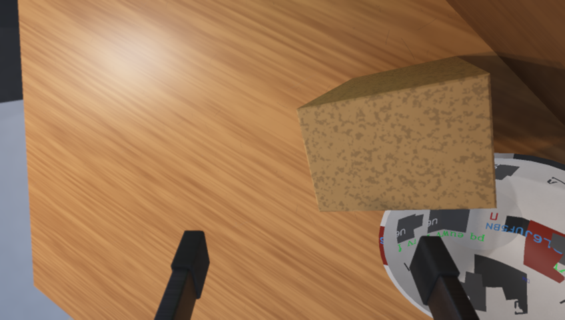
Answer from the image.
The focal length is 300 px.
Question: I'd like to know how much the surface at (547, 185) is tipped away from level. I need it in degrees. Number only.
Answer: 48

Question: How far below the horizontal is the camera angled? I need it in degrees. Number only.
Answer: 59

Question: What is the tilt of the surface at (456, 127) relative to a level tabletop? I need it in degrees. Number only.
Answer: 0

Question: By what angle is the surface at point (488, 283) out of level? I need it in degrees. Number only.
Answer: 45

